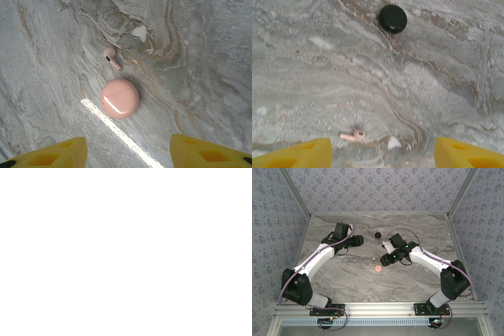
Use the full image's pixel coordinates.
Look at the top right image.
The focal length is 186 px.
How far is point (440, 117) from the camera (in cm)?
31.8
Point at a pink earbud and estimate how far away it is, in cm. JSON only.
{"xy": [353, 135], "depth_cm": 25.5}
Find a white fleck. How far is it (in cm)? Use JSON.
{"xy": [394, 143], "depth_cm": 27.6}
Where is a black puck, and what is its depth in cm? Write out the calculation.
Position in the image: (392, 18)
Edge pixels: (381, 8), (403, 29)
Span in the image = √((403 − 381)² + (29 − 8)²) = 30 px
Actual span ≈ 4.8 cm
Depth = focal length × actual span / span in the image = 186 × 4.8 / 30 = 29.8 cm
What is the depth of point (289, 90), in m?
0.235
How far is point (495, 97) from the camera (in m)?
0.382
